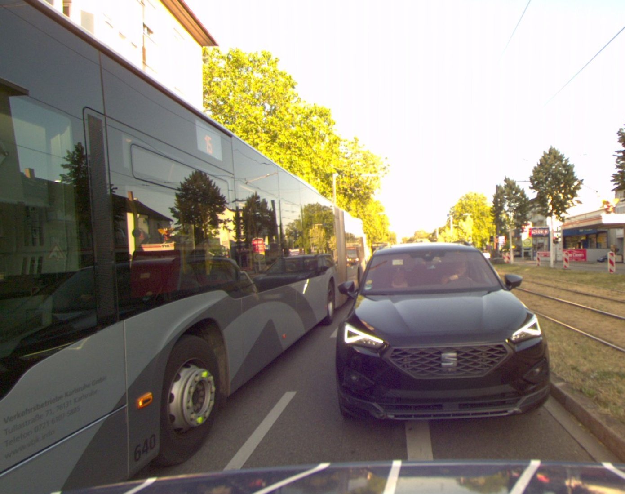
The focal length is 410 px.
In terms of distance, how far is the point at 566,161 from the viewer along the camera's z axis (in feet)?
79.8

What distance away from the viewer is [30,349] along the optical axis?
6.85 feet

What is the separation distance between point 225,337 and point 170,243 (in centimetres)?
437

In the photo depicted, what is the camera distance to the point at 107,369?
254cm

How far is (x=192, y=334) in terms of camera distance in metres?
3.43

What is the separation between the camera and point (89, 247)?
2.48m

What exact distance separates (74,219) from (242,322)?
2.17m

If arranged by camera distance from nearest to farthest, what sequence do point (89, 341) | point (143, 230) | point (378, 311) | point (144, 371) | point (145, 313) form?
point (89, 341), point (144, 371), point (145, 313), point (378, 311), point (143, 230)

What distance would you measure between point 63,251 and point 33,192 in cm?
30

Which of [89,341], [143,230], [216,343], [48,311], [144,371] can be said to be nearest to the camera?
[48,311]

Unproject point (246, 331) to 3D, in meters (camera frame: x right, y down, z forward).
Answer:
(-0.60, 0.87, 4.39)

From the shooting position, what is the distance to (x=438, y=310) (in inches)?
149

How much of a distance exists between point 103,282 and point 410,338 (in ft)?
6.87

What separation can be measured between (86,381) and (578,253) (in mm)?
73822

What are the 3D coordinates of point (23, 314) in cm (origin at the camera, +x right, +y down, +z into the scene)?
(-126, 31, 218)

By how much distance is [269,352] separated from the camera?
16.7 ft

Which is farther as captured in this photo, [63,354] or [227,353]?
[227,353]

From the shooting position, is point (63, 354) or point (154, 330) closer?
point (63, 354)

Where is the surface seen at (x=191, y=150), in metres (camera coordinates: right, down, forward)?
(-0.89, -0.76, 3.57)

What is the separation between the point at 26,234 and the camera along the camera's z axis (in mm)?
2208

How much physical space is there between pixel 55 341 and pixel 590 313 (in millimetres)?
10345

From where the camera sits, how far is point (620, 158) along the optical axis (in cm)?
1529

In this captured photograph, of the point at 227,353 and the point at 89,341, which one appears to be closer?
the point at 89,341
